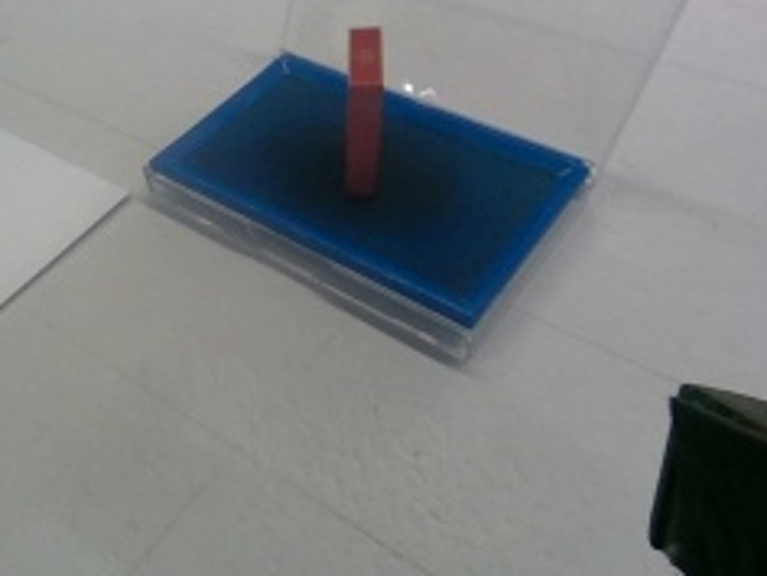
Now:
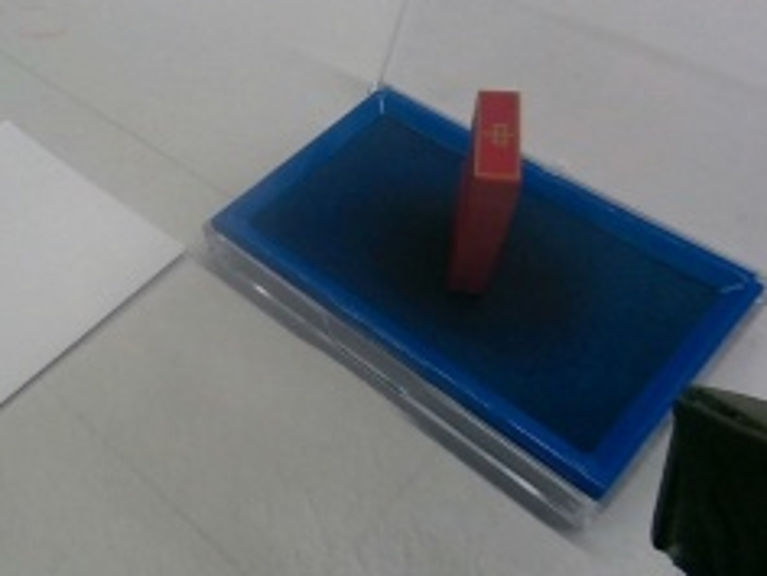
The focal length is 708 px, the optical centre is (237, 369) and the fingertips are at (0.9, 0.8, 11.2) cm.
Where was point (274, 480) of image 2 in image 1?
[217, 353]
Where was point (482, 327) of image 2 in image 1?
[374, 217]
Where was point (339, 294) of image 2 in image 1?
[259, 205]
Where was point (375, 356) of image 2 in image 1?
[292, 252]
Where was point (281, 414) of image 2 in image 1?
[219, 306]
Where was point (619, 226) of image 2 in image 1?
[474, 135]
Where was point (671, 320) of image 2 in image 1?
[520, 199]
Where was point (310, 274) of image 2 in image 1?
[234, 193]
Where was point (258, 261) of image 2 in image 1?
[191, 191]
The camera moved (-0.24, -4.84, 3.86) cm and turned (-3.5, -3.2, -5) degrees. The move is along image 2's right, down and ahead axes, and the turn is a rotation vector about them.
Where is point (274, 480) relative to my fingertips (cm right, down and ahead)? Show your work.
Match in image 1: (217, 353)
Lens distortion: small
With the camera's turn undone = (217, 353) rotated by (3.5, 3.2, 5) degrees = (260, 310)
Disparity in y = 310 - 480 = -170 px
Pixels from centre = 310 - 369 = -59 px
Depth = (focal length × move down - pixels from centre × move ahead) / disparity = (708 × (-4.84) - (-59) × 3.86) / (-170) = (-3426.72 - (-227.74)) / (-170) = -3198.98 / (-170) = 18.8 cm
Right of the camera = (x - centre x) × depth / focal length = (274 - 237) × 18.8 / 708 = 1.0 cm
Down from the camera = (y - centre y) × depth / focal length = (480 - 369) × 18.8 / 708 = 2.9 cm
From the fingertips = (right, down, depth) - fingertips = (1.0, 2.9, 18.8) - (0.9, 0.8, 11.2) = (0.1, 2.1, 7.6) cm
If I closed now, would that point be between the fingertips? no
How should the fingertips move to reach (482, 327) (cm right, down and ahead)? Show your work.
Match in image 1: (374, 217)
Lens distortion: small
With the camera's turn undone = (374, 217) rotated by (3.5, 3.2, 5) degrees = (433, 184)
Disparity in y = 184 - 327 = -143 px
Pixels from centre = 184 - 369 = -185 px
Depth = (focal length × move down - pixels from centre × move ahead) / disparity = (708 × (-4.84) - (-185) × 3.86) / (-143) = (-3426.72 - (-714.1)) / (-143) = -2712.62 / (-143) = 19.0 cm
Right of the camera = (x - centre x) × depth / focal length = (482 - 237) × 19.0 / 708 = 6.6 cm
Down from the camera = (y - centre y) × depth / focal length = (327 - 369) × 19.0 / 708 = -1.1 cm
From the fingertips = (right, down, depth) - fingertips = (6.6, -1.1, 19.0) - (0.9, 0.8, 11.2) = (5.7, -1.9, 7.8) cm
If I closed now, would that point be between the fingertips? no
